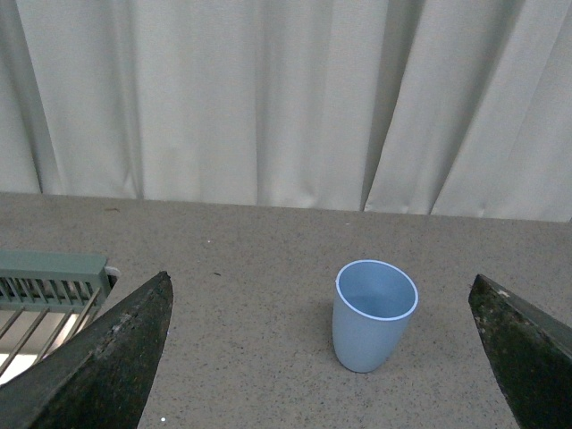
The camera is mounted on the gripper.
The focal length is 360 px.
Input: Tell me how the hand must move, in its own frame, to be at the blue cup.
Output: Right: 3.6 in; down: 8.0 in; forward: 8.6 in
